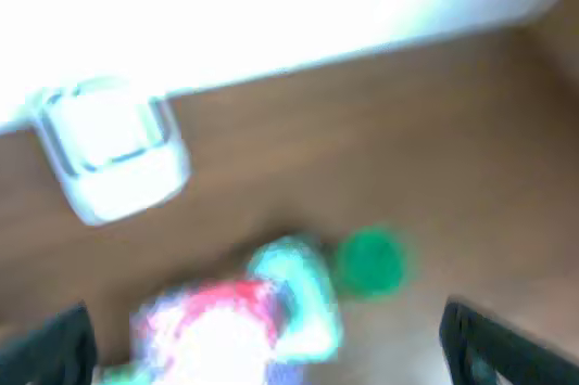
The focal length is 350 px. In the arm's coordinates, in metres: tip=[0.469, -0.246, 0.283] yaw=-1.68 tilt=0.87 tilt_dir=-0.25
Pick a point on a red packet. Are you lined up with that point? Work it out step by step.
Red packet: pixel (214, 324)
Going straight down, the gripper lands at: (223, 336)
Gap right in the picture ≈ -0.008 m
Gap up in the picture ≈ 0.009 m
Picture right, in the arm's axes = (cos(yaw), sin(yaw)) = (cos(-1.68), sin(-1.68)) = (-0.109, -0.994)
Picture up, in the arm's axes = (-sin(yaw), cos(yaw)) = (0.994, -0.109)
Move = gap right × picture right + gap up × picture up = -0.008 × (-0.109, -0.994) + 0.009 × (0.994, -0.109) = (0.010, 0.007) m
Goal = tip + move = (0.469, -0.246) + (0.010, 0.007) = (0.479, -0.239) m
Distance to move = √(0.010² + 0.007²) = 0.012 m
Lined up (within 0.02 m)? 0.012 < 0.02, so yes
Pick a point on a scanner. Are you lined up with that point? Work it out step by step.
Scanner: pixel (116, 157)
Going straight down, the gripper lands at: (223, 336)
Gap right in the picture ≈ -0.113 m
Gap up in the picture ≈ 0.161 m
Picture right, in the arm's axes = (cos(yaw), sin(yaw)) = (cos(-1.68), sin(-1.68)) = (-0.109, -0.994)
Picture up, in the arm's axes = (-sin(yaw), cos(yaw)) = (0.994, -0.109)
Move = gap right × picture right + gap up × picture up = -0.113 × (-0.109, -0.994) + 0.161 × (0.994, -0.109) = (0.172, 0.095) m
Goal = tip + move = (0.469, -0.246) + (0.172, 0.095) = (0.641, -0.151) m
Distance to move = √(0.172² + 0.095²) = 0.196 m
Lined up (within 0.02 m)? 0.196 ≥ 0.02, so no
